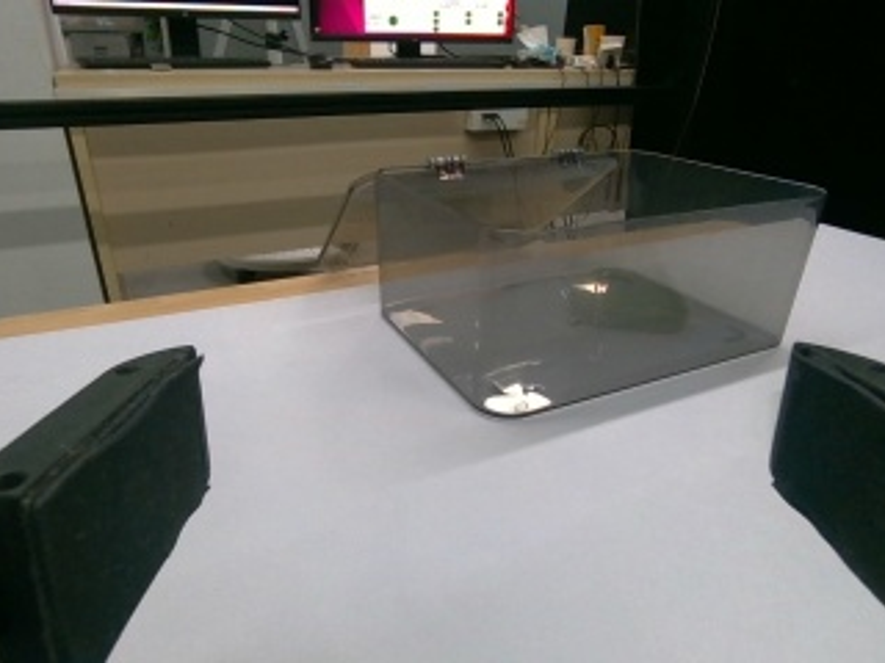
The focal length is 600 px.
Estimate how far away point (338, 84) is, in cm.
138.9
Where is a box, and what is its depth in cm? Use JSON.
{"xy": [593, 272], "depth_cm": 28.5}
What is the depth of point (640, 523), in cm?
24.1
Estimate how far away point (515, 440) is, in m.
0.29
